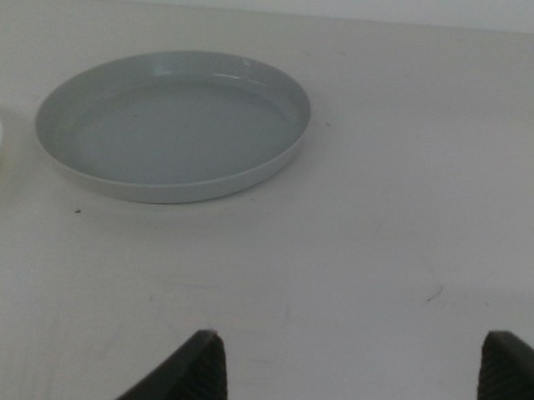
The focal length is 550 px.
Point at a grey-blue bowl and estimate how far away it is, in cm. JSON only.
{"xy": [174, 121], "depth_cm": 41.3}
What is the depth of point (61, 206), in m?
0.340
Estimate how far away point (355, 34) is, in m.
0.566
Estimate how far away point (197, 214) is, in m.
0.342
